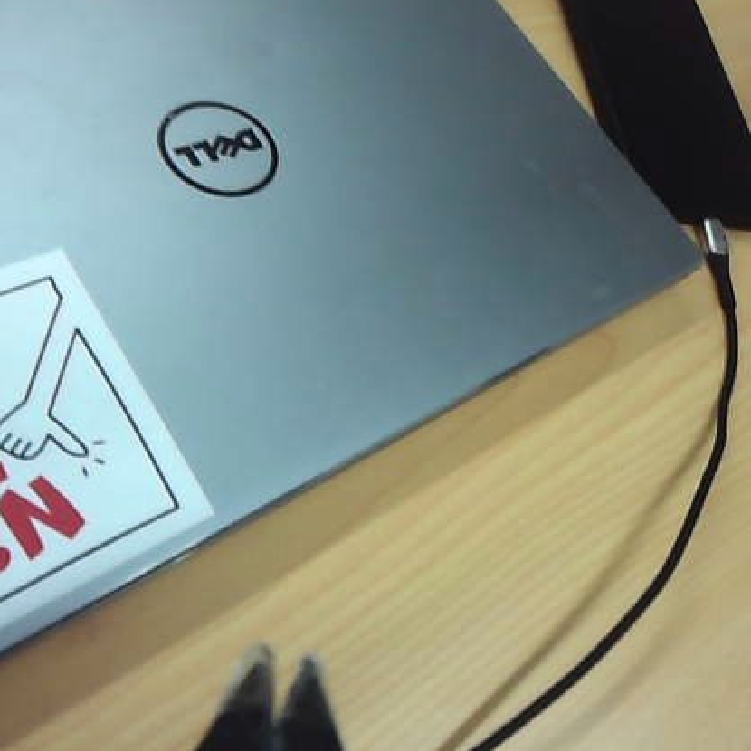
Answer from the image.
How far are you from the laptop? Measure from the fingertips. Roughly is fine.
about 0.19 m
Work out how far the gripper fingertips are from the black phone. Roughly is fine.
about 0.36 m
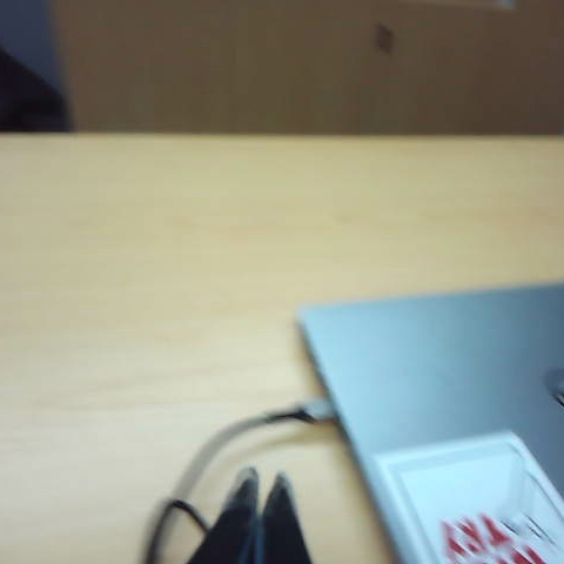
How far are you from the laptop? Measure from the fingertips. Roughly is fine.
about 0.27 m
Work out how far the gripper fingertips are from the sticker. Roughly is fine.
about 0.22 m
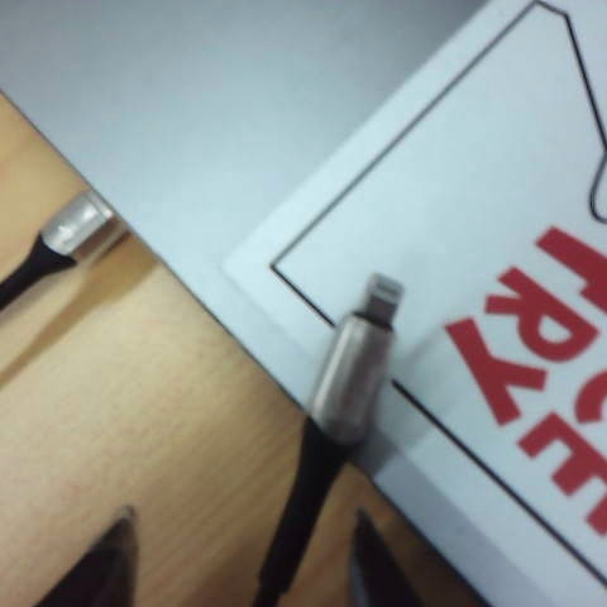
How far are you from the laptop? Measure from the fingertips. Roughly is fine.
about 0.09 m
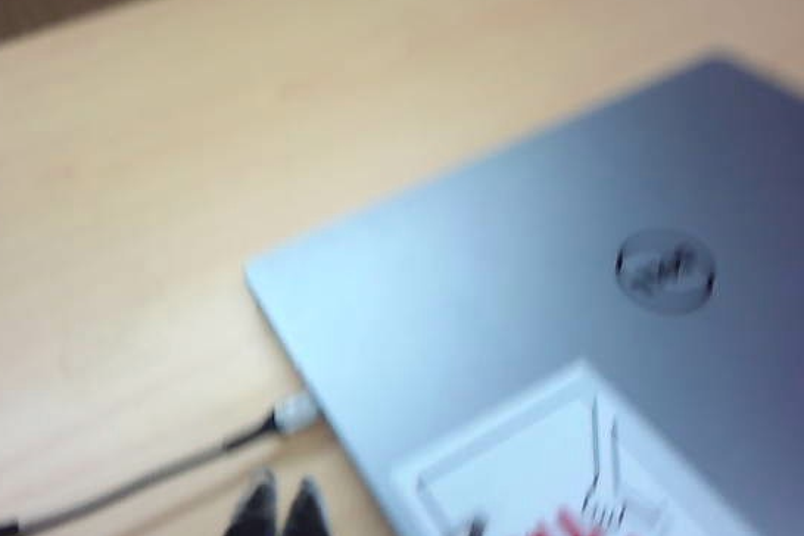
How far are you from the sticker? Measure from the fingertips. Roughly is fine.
about 0.17 m
